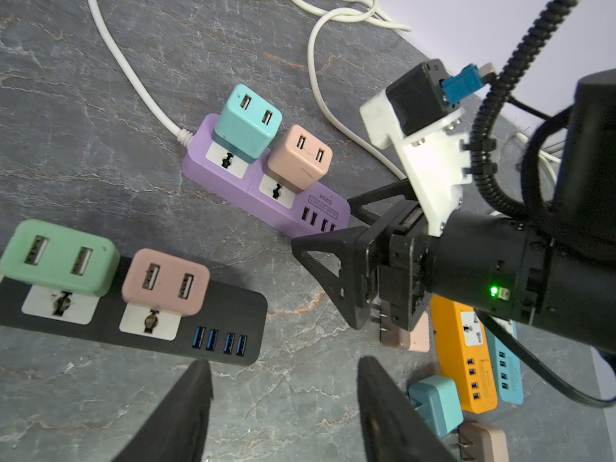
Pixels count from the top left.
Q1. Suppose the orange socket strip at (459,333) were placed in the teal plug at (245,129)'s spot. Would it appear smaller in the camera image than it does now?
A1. No.

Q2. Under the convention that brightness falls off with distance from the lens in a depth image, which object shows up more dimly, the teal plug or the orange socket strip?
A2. The orange socket strip.

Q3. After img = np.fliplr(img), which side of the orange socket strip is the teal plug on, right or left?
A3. Right.

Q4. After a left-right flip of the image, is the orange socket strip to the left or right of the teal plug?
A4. Left.

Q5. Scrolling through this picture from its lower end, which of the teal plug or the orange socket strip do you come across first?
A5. The orange socket strip.

